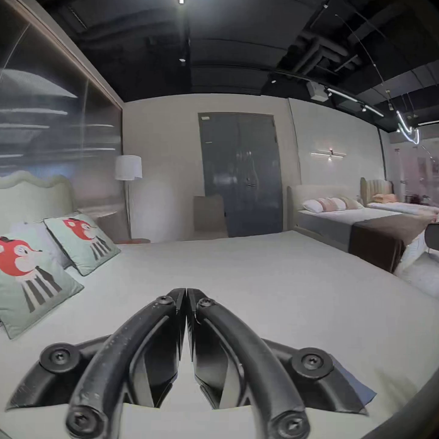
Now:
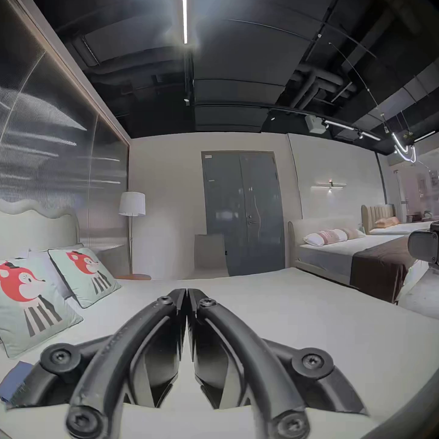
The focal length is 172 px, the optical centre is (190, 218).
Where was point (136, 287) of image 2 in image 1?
[136, 251]
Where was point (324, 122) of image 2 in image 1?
[326, 90]
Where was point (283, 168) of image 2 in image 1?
[283, 133]
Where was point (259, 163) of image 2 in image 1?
[258, 127]
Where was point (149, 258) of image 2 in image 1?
[147, 222]
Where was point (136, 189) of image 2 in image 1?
[131, 153]
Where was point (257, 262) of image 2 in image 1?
[255, 226]
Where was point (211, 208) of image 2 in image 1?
[209, 171]
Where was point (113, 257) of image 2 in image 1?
[111, 221]
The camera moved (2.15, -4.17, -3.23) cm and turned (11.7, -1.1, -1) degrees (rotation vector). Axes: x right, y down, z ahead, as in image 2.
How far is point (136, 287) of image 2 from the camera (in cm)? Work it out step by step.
Match in image 1: (136, 251)
Lens distortion: too large to triangulate
Depth by eye ≈ 115.1 cm
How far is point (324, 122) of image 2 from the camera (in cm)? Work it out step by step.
Match in image 1: (326, 90)
Lens distortion: too large to triangulate
Depth by eye ≈ 214.8 cm
